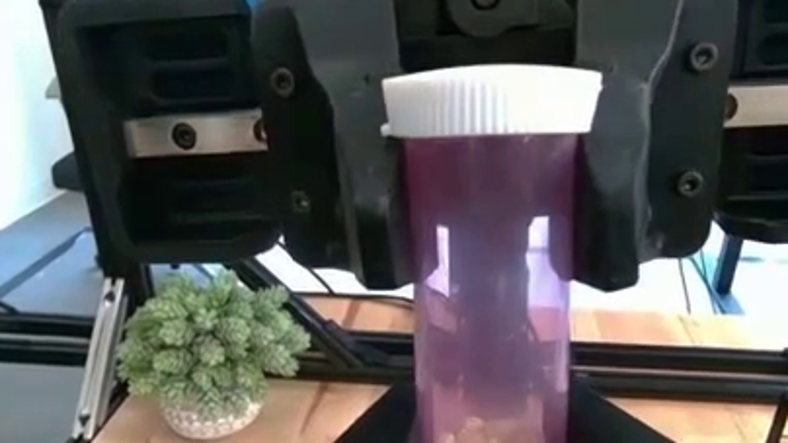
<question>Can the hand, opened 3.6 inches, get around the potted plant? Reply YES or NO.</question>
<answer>NO</answer>
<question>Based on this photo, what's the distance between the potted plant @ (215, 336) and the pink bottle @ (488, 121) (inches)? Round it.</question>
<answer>19</answer>
